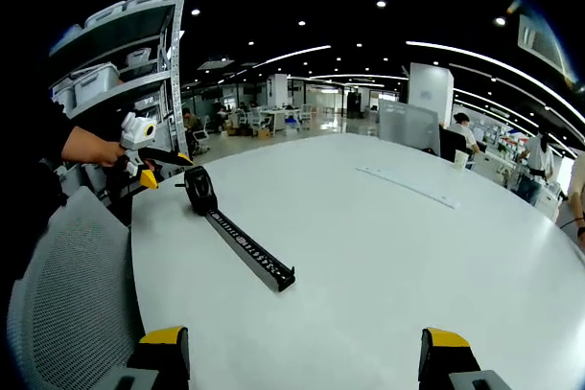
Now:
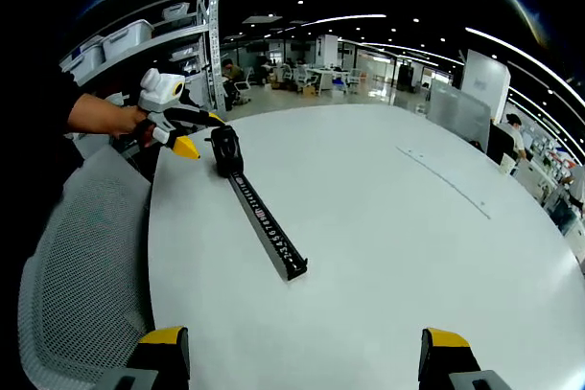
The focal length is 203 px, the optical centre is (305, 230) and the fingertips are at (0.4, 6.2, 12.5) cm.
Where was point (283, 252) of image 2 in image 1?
[270, 268]
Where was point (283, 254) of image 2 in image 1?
[270, 269]
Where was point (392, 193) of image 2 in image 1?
[359, 205]
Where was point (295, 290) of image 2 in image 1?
[286, 300]
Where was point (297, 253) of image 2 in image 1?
[283, 266]
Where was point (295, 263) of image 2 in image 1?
[283, 275]
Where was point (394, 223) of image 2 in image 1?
[366, 229]
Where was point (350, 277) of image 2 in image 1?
[336, 280]
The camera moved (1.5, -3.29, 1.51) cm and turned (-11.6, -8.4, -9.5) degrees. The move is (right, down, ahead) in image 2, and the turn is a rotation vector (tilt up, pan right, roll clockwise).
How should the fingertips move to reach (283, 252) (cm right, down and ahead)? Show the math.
In image 1: (270, 268)
Lens distortion: small
Without the rotation = (270, 268) rotated by (11.6, 8.4, 9.5) degrees = (298, 223)
Parallax in y = 223 − 252 = -29 px
Pixels from centre = 223 − 230 = -7 px
Depth = (focal length × move down − pixels from centre × move ahead) / parallax = (203 × (-3.29) − (-7) × 1.51) / (-29) = (-667.87 − (-10.57)) / (-29) = -657.3 / (-29) = 22.7 cm
Right of the camera = (x − centre x) × depth / focal length = (283 − 305) × 22.7 / 203 = -2.5 cm
Down from the camera = (y − centre y) × depth / focal length = (252 − 230) × 22.7 / 203 = 2.5 cm
From the fingertips = (right, down, depth) − fingertips = (-2.5, 2.5, 22.7) − (0.4, 6.2, 12.5) = (-2.9, -3.7, 10.2) cm
Between the fingers? no
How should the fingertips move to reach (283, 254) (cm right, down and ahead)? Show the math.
In image 1: (270, 269)
Lens distortion: small
Without the rotation = (270, 269) rotated by (11.6, 8.4, 9.5) degrees = (298, 224)
Parallax in y = 224 − 254 = -30 px
Pixels from centre = 224 − 230 = -6 px
Depth = (focal length × move down − pixels from centre × move ahead) / parallax = (203 × (-3.29) − (-6) × 1.51) / (-30) = (-667.87 − (-9.06)) / (-30) = -658.81 / (-30) = 22.0 cm
Right of the camera = (x − centre x) × depth / focal length = (283 − 305) × 22.0 / 203 = -2.4 cm
Down from the camera = (y − centre y) × depth / focal length = (254 − 230) × 22.0 / 203 = 2.6 cm
From the fingertips = (right, down, depth) − fingertips = (-2.4, 2.6, 22.0) − (0.4, 6.2, 12.5) = (-2.8, -3.6, 9.5) cm
Between the fingers? no
